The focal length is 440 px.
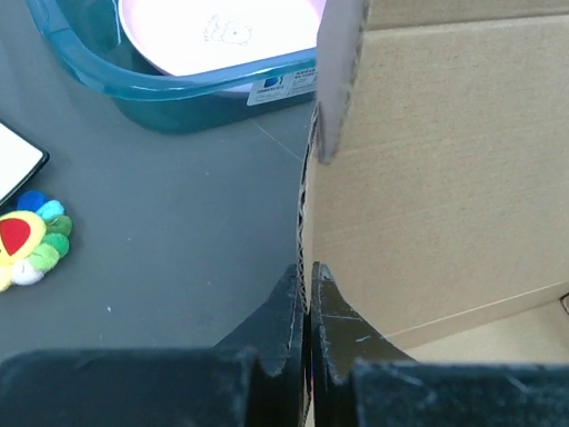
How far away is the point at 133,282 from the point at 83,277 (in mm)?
33

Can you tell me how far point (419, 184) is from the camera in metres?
0.174

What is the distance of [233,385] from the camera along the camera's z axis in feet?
0.111

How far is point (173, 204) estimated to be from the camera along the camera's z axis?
337 millimetres

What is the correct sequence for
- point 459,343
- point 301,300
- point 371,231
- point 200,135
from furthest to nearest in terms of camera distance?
point 200,135
point 459,343
point 371,231
point 301,300

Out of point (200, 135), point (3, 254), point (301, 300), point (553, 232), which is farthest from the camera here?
point (200, 135)

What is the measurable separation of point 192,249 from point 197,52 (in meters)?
0.192

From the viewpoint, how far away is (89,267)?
305mm

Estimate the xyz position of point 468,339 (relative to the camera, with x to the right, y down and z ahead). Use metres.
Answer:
(0.137, 0.094, 0.314)

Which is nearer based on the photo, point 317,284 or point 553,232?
point 317,284

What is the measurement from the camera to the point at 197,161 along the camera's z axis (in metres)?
0.358

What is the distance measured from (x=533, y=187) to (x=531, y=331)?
17.6 cm

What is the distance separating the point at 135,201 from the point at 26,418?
316 millimetres

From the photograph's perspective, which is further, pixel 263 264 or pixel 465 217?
pixel 263 264

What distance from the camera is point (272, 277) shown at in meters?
0.321

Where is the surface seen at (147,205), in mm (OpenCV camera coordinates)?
(-104, -6, 334)

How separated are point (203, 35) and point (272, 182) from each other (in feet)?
0.553

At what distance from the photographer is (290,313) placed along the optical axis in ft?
0.325

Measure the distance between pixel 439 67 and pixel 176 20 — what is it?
1.128ft

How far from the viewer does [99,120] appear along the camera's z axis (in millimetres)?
363

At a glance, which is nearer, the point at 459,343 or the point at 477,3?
the point at 477,3

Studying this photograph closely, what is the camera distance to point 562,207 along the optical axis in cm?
22.5

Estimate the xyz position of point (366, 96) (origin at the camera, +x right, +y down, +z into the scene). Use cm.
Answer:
(2.6, -3.7, 13.7)
